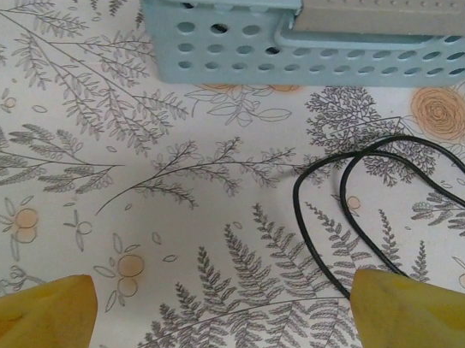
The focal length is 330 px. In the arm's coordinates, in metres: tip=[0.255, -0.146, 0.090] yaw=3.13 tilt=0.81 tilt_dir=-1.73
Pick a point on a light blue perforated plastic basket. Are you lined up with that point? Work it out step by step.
Light blue perforated plastic basket: at (310, 23)
Going straight down, the gripper lands at: (200, 288)
Error right in the image ≈ 0.036 m
Error up in the image ≈ 0.095 m
Image right, in the arm's axes = (cos(yaw), sin(yaw)) = (cos(3.13), sin(3.13)) = (-1.000, 0.012)
Image up, in the arm's axes = (-sin(yaw), cos(yaw)) = (-0.012, -1.000)
Move = error right * image right + error up * image up = 0.036 * (-1.000, 0.012) + 0.095 * (-0.012, -1.000) = (-0.037, -0.095) m
New position = tip + move = (0.255, -0.146) + (-0.037, -0.095) = (0.218, -0.241) m
Length of the move = sqrt((-0.037)^2 + (-0.095)^2) = 0.102 m
Lined up (within 0.02 m)? 0.102 >= 0.02, so no
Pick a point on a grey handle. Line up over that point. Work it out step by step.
Grey handle: at (332, 8)
Going straight down, the gripper lands at: (200, 288)
Error right in the image ≈ 0.043 m
Error up in the image ≈ 0.097 m
Image right, in the arm's axes = (cos(yaw), sin(yaw)) = (cos(3.13), sin(3.13)) = (-1.000, 0.012)
Image up, in the arm's axes = (-sin(yaw), cos(yaw)) = (-0.012, -1.000)
Move = error right * image right + error up * image up = 0.043 * (-1.000, 0.012) + 0.097 * (-0.012, -1.000) = (-0.044, -0.096) m
New position = tip + move = (0.255, -0.146) + (-0.044, -0.096) = (0.211, -0.242) m
Length of the move = sqrt((-0.044)^2 + (-0.096)^2) = 0.106 m
Lined up before moving (within 0.02 m)? 0.106 >= 0.02, so no
